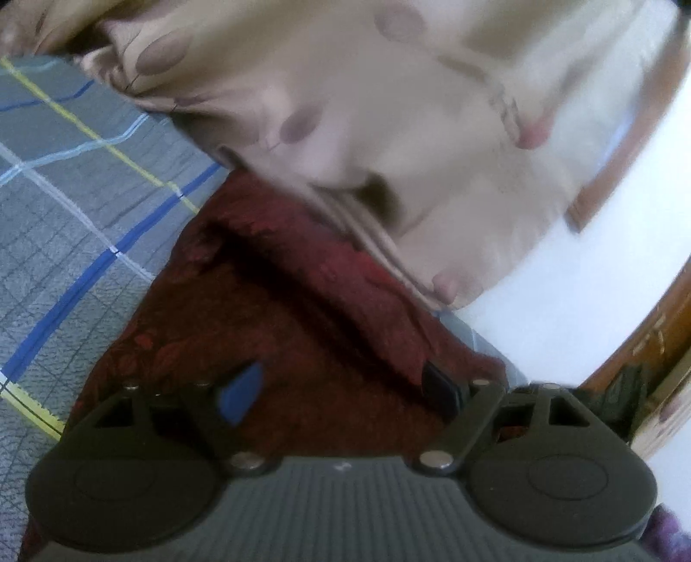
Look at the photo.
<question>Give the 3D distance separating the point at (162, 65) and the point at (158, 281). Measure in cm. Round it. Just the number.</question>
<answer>30</answer>
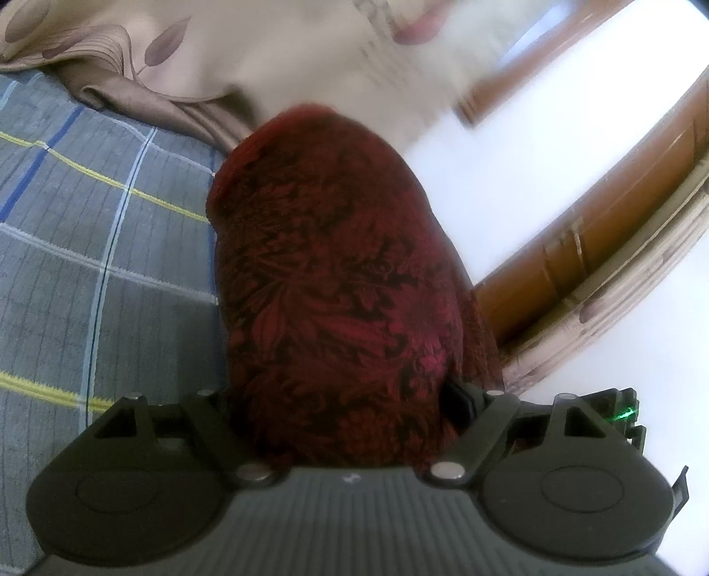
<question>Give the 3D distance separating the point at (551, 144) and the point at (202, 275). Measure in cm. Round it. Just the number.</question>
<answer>78</answer>
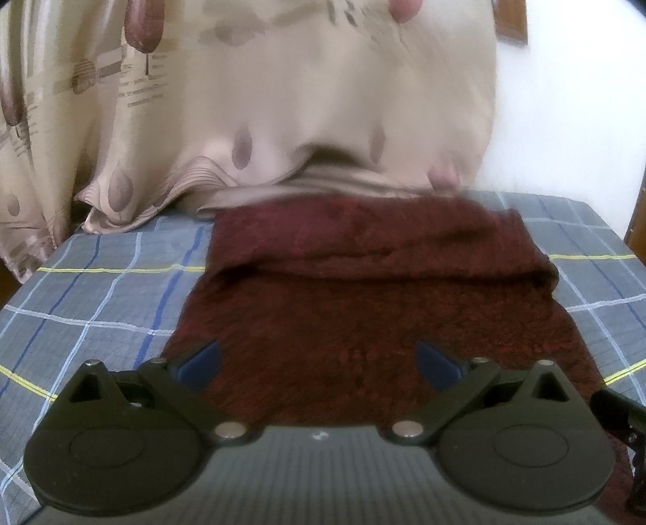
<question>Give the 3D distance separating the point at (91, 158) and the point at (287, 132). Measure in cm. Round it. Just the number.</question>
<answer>45</answer>
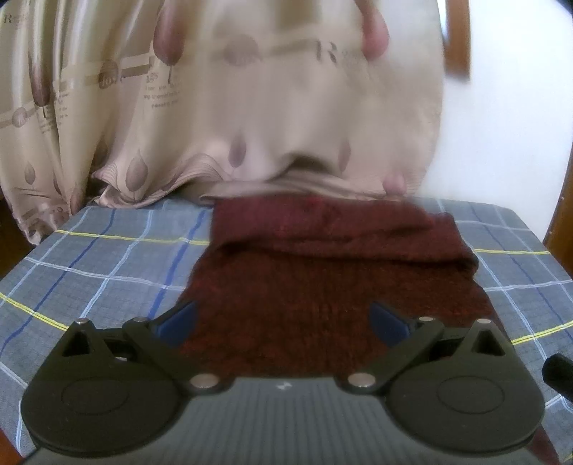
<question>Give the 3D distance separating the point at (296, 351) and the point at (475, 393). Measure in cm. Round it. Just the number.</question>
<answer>21</answer>
